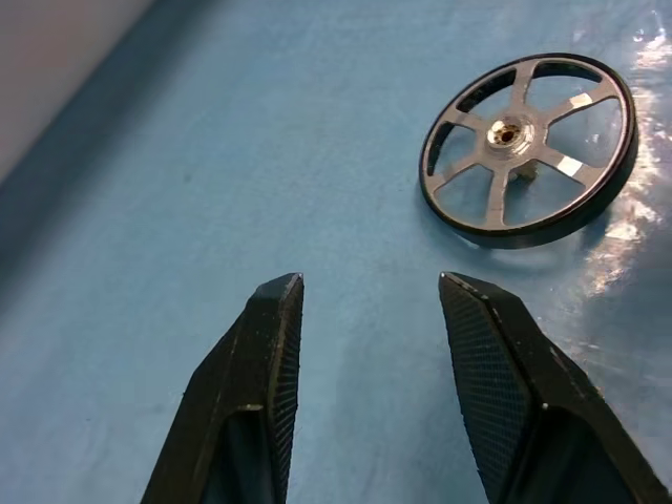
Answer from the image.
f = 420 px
Query: Estimate the camera's range to the spoked rotor at 529,149. Answer in a sentence.
Result: The camera is separated from the spoked rotor at 529,149 by 156 millimetres.
Query: Estimate the camera's range to point 337,211. Answer in a sentence.
Result: The camera is separated from point 337,211 by 218 millimetres.
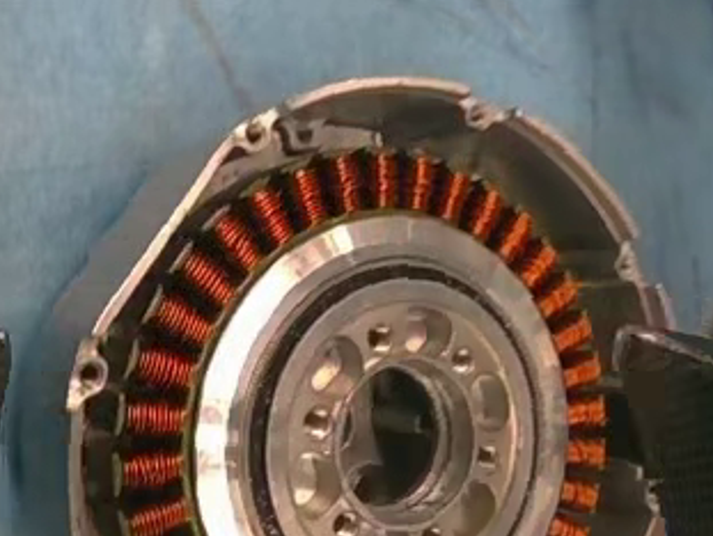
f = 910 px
Query: Estimate the camera's range to point 136,147. Answer in a sentence.
Result: The camera is separated from point 136,147 by 122 millimetres.
Query: Estimate the camera's range to point 209,342. Answer in a sentence.
Result: The camera is separated from point 209,342 by 109 millimetres.
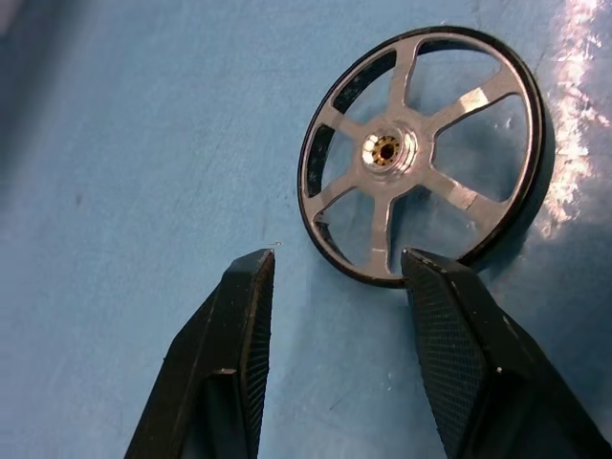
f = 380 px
Query: Estimate the camera's range to point 604,385. Answer in a sentence.
Result: The camera is separated from point 604,385 by 100 millimetres.
Query: Estimate the camera's range to the spoked rotor at 422,154. Answer in a sentence.
Result: The camera is separated from the spoked rotor at 422,154 by 109 millimetres.
